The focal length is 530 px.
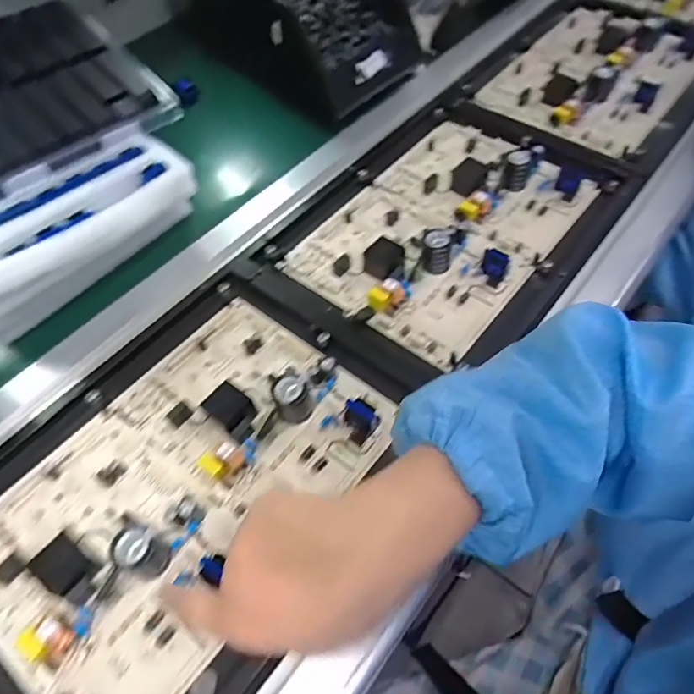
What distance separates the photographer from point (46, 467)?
41.0 cm

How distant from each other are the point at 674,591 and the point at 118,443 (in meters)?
0.507

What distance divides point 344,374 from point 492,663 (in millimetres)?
331

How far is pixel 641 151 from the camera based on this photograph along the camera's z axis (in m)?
0.551

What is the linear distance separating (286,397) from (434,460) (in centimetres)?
16.1

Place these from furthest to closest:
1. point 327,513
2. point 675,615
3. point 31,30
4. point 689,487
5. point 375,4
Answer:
1. point 375,4
2. point 31,30
3. point 675,615
4. point 689,487
5. point 327,513

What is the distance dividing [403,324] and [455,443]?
8.25 inches

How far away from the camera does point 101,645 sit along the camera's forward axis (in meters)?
0.341

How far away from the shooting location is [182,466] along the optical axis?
15.81 inches

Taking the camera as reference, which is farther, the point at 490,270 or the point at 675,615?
the point at 490,270

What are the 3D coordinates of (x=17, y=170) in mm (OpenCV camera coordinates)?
(-266, -143, 447)

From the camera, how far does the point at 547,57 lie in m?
0.681

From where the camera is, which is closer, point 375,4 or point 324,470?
point 324,470

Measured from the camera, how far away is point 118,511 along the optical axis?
38.9 cm

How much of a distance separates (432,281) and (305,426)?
0.183 meters

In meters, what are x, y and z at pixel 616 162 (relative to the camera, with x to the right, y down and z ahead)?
(0.292, -0.200, 0.557)

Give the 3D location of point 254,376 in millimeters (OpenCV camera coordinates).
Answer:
(-76, 24, 443)

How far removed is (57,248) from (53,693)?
0.999 ft

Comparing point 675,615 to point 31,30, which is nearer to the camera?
point 675,615

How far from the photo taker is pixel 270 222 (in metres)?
0.536

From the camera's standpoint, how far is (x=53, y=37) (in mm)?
511

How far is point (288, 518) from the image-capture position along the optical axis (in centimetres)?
25.9

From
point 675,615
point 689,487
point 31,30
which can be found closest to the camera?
point 689,487
